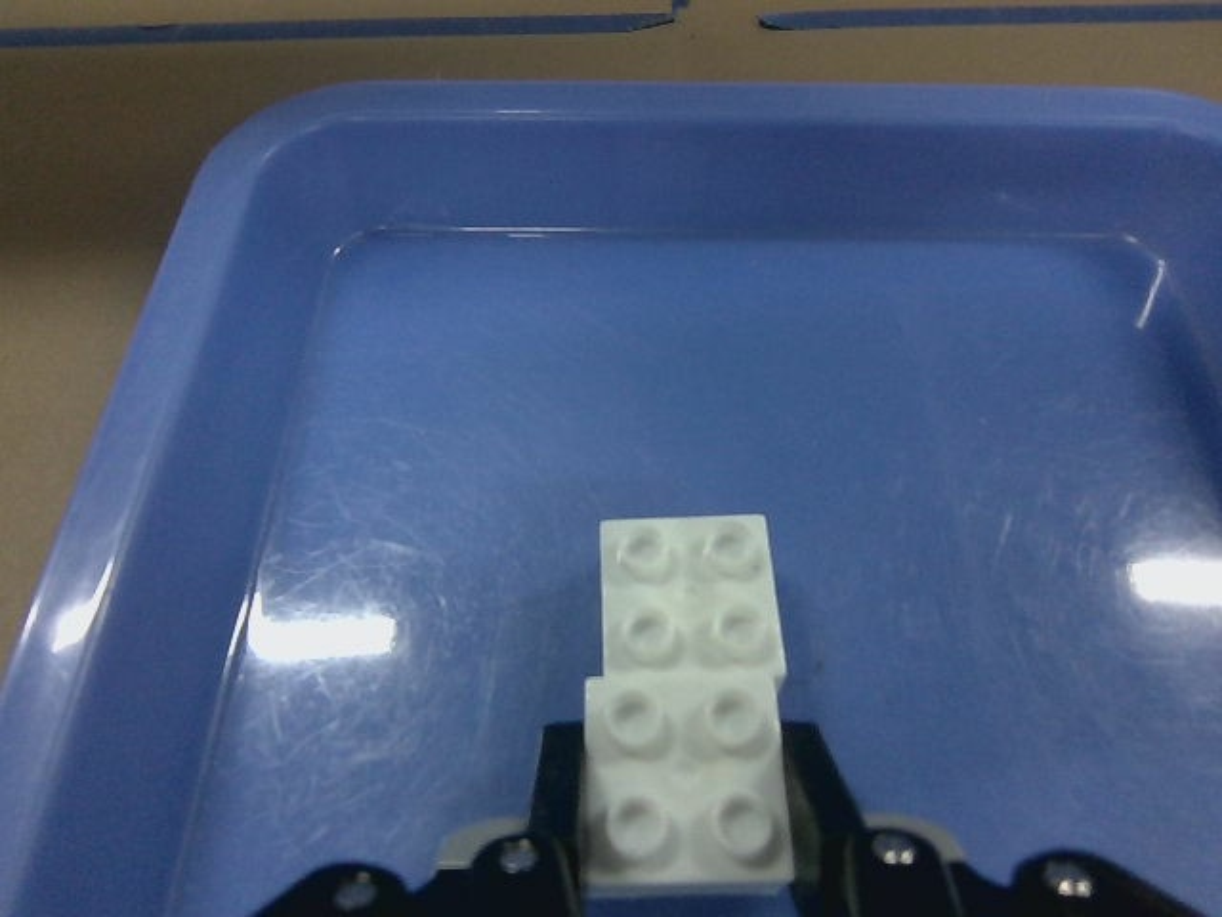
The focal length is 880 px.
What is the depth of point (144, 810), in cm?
15.6
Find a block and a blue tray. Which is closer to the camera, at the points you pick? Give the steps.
Block: pixel (690, 591), depth ≈ 16.2 cm
Blue tray: pixel (461, 325), depth ≈ 22.4 cm
Comparison: 16.2 < 22.4
Answer: block
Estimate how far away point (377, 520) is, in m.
0.20
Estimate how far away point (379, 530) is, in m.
0.19
